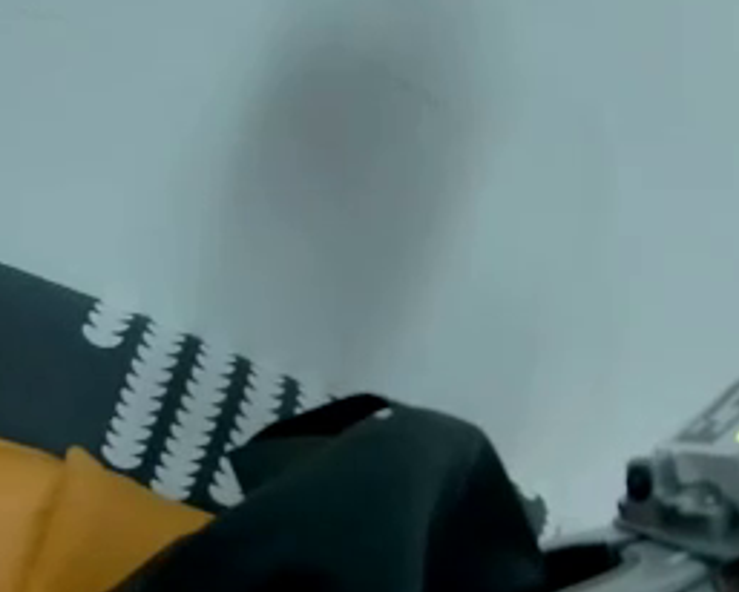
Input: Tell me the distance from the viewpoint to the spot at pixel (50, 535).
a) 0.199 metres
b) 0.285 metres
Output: b)
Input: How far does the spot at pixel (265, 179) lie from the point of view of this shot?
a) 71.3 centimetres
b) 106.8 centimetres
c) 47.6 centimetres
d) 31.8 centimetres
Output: c)
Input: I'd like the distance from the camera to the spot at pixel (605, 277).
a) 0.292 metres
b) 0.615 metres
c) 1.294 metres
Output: b)
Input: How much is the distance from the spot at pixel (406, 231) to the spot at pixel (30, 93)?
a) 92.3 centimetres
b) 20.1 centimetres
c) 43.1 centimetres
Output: c)
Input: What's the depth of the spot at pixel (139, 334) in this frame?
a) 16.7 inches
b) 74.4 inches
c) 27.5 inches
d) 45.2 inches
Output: a)
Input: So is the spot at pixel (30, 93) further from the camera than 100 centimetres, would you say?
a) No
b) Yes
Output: a)
